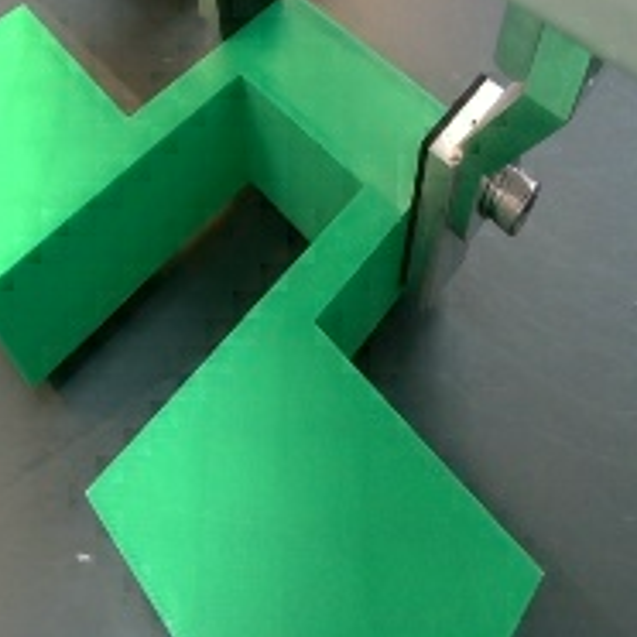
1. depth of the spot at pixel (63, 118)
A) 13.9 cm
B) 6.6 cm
A)
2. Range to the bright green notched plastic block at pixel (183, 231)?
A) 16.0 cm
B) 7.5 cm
A)
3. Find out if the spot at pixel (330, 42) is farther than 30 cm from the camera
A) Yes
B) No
B)
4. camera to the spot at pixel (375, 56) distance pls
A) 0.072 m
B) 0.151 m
B)
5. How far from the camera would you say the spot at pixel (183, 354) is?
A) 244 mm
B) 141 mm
B)
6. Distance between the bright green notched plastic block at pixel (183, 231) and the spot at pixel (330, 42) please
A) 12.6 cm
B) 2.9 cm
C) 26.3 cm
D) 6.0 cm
D)
